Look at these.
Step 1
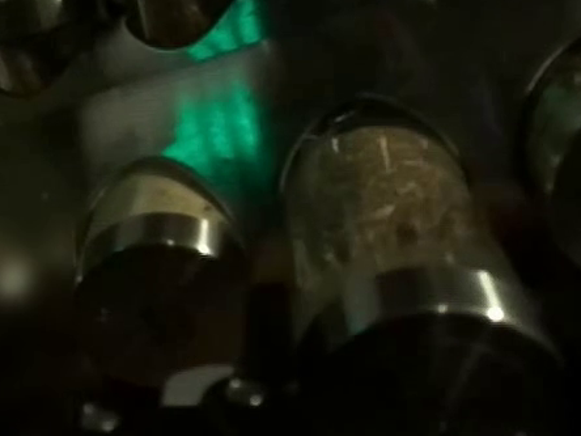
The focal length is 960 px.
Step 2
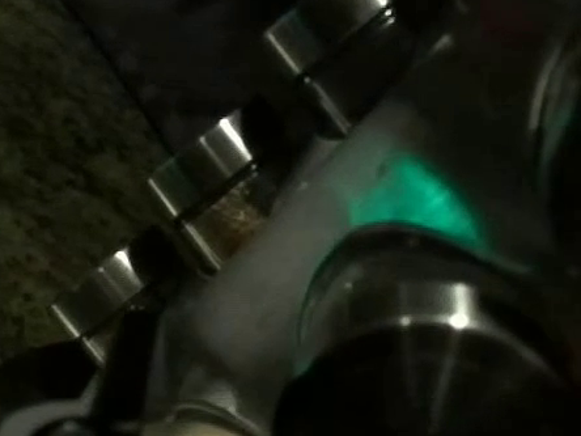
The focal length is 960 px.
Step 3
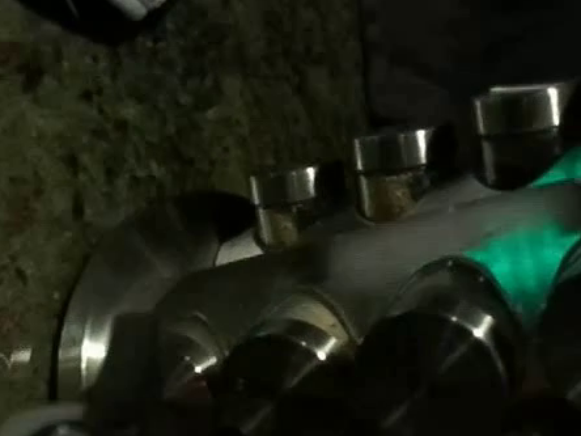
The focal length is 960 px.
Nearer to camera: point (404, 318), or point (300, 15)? point (404, 318)
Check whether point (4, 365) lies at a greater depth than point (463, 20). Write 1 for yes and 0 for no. 0
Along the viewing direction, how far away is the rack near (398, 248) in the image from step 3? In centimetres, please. 33.4 cm
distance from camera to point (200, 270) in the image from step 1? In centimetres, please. 21.3 cm
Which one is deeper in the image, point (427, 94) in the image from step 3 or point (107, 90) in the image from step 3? point (427, 94) in the image from step 3
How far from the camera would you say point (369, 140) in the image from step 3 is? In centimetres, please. 37.1 cm
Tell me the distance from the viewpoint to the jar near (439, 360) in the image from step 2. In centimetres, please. 14.0 cm
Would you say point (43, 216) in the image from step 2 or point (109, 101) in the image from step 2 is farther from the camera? point (109, 101) in the image from step 2
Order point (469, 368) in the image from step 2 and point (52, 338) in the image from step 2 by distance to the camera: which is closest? point (469, 368) in the image from step 2
